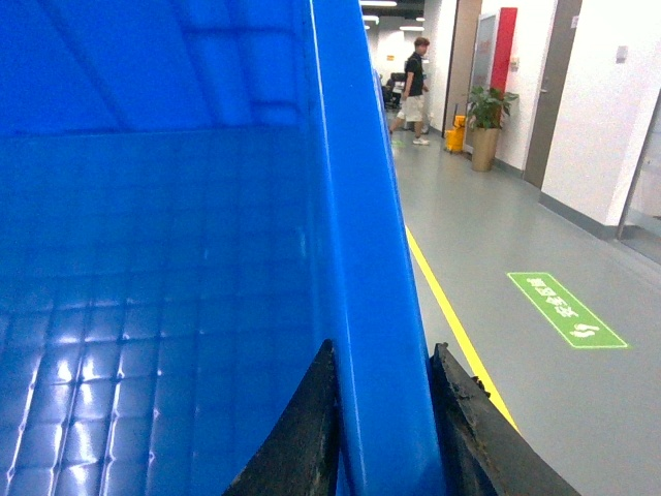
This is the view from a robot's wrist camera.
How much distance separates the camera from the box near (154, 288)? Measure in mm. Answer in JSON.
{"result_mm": 246}

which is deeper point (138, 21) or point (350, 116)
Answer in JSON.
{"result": "point (138, 21)"}

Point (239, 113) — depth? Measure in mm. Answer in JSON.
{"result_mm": 281}

